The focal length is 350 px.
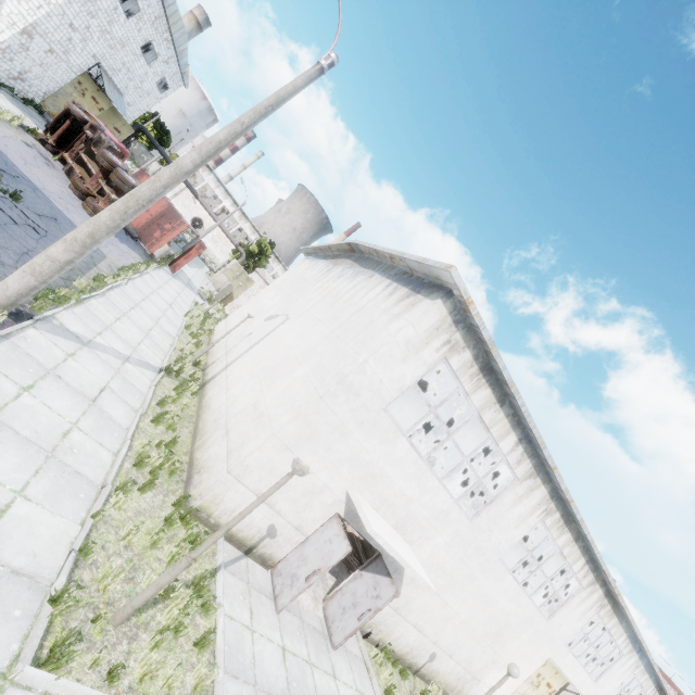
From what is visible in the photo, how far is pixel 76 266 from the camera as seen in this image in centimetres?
1185

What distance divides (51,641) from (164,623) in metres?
1.74

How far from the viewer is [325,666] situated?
27.1 ft

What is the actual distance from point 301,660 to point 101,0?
104ft

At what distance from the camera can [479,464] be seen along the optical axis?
83.8 ft

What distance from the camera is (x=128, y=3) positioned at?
1216 inches

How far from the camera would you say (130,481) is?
22.9 ft

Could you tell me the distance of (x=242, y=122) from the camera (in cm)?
745

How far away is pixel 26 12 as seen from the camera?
58.2 ft

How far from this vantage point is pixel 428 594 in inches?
448

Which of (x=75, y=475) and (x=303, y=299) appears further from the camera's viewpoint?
(x=303, y=299)

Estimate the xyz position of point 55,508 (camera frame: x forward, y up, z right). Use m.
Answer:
(5.24, -2.43, -4.40)

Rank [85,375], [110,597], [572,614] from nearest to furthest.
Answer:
[110,597] < [85,375] < [572,614]

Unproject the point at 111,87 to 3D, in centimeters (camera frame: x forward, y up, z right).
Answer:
(2602, 1947, -1768)

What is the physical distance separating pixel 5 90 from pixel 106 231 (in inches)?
903

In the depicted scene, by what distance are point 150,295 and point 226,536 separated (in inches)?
505

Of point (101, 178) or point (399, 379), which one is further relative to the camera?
point (101, 178)

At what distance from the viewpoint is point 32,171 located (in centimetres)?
1465

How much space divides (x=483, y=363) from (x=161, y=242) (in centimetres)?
2281

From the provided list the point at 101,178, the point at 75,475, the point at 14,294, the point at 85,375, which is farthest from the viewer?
the point at 101,178

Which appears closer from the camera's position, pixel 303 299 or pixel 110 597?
pixel 110 597

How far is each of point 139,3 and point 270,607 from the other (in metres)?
32.6

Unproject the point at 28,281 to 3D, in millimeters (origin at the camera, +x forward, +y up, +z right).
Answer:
(7012, 1326, -6431)
